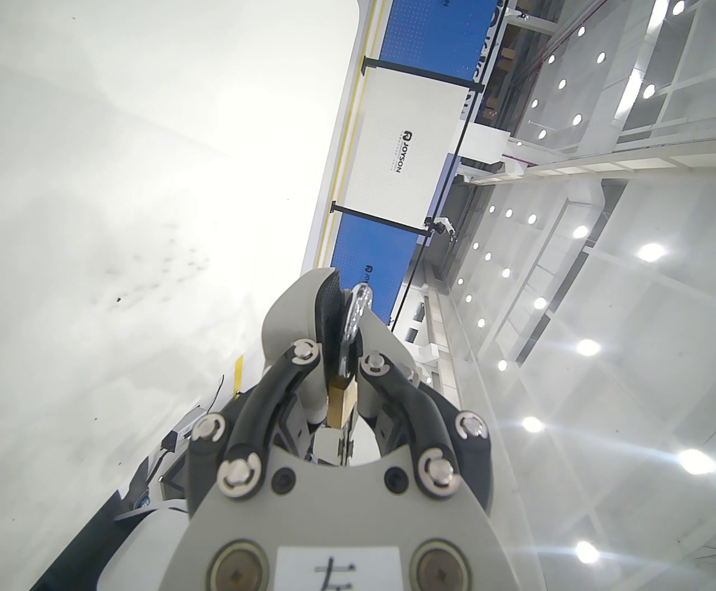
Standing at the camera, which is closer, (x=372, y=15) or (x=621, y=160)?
(x=372, y=15)

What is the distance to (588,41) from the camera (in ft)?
13.799

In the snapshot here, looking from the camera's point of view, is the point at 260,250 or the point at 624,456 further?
the point at 624,456

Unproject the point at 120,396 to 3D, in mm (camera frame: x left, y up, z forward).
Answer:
(207, -92, 232)

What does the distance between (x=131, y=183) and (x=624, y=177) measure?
5814 mm

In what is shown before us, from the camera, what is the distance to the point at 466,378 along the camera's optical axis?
6.255 m

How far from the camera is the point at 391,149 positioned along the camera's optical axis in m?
2.623

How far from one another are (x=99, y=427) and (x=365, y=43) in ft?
10.501

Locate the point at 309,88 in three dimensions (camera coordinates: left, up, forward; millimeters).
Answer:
(54, 284, 355)

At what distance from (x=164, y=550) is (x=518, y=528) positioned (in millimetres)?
5819

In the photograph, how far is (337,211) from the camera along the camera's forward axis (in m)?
3.037

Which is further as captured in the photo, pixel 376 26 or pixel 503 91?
pixel 503 91

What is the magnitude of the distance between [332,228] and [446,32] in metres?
2.037

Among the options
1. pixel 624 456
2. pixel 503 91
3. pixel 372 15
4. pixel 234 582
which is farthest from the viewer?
pixel 503 91

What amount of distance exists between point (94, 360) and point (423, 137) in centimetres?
293.5

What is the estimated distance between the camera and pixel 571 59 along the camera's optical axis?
4.576 m

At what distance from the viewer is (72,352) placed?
0.566 ft

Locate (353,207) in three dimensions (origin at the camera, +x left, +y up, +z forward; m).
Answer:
(-0.057, 0.973, 2.962)

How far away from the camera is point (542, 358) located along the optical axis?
4626mm

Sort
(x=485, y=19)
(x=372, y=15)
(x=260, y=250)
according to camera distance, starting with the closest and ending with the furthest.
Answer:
(x=260, y=250), (x=485, y=19), (x=372, y=15)

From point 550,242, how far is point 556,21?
465.6 cm

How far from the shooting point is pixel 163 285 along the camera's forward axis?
0.236 metres

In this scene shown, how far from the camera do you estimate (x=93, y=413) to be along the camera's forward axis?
208mm
